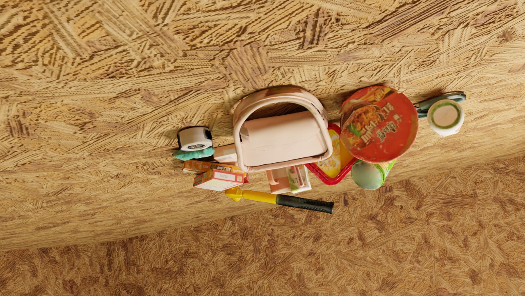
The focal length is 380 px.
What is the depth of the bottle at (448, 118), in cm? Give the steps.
Opposite edges: (426, 118), (464, 118)
Actual size ≈ 8.3 cm
Size in pixels = 464 − 426 = 38 px
Depth = focal length × actual size ÷ size in pixels = 380 × 8.3 ÷ 38 = 83.0 cm
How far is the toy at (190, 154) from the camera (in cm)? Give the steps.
Opposite edges: (172, 155), (214, 152)
Actual size ≈ 9.4 cm
Size in pixels = √((214 − 172)² + (155 − 152)²) = 42 px
Depth = focal length × actual size ÷ size in pixels = 380 × 9.4 ÷ 42 = 85.0 cm
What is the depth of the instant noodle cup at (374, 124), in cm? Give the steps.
Opposite edges: (340, 124), (418, 124)
Actual size ≈ 14.7 cm
Size in pixels = 418 − 340 = 78 px
Depth = focal length × actual size ÷ size in pixels = 380 × 14.7 ÷ 78 = 71.6 cm
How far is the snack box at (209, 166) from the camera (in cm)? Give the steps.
Opposite edges: (182, 169), (246, 173)
Actual size ≈ 16.1 cm
Size in pixels = √((246 − 182)² + (173 − 169)²) = 64 px
Depth = focal length × actual size ÷ size in pixels = 380 × 16.1 ÷ 64 = 95.6 cm
